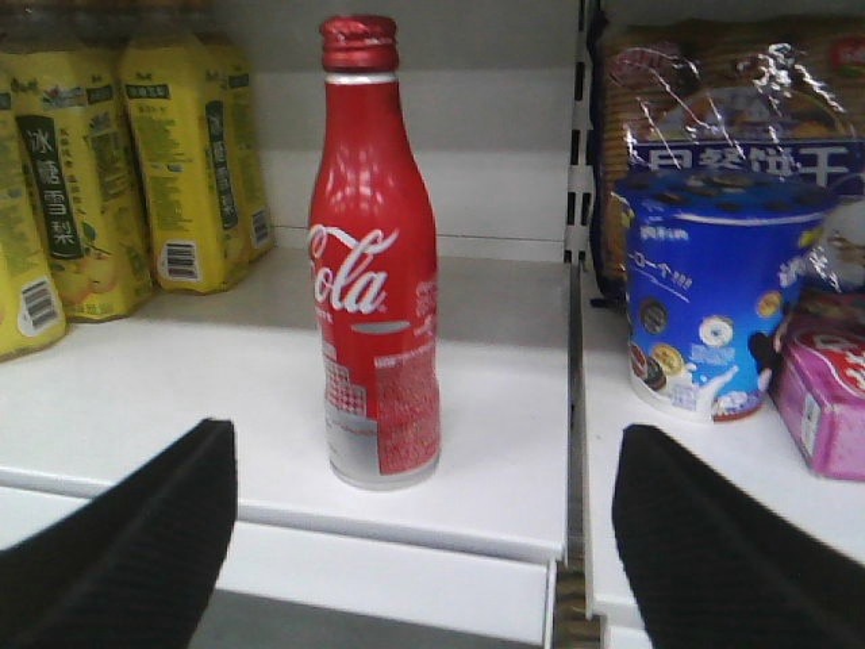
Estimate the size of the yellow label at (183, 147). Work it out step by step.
Physical size ≈ 17.6 cm
Endpoints: (164, 39), (210, 291)
Size in pixels = √((210 − 164)² + (291 − 39)²) = 256 px
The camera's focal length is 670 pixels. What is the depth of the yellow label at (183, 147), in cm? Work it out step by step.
Distance = focal length × physical size / size in pixels = 670 × 17.6 / 256 = 46.1 cm
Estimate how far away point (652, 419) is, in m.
0.338
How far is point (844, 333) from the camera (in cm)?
34.3
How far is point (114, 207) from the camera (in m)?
0.450
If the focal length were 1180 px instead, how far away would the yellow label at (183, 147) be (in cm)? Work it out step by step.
Distance = focal length × physical size / size in pixels = 1180 × 17.6 / 256 = 81.1 cm
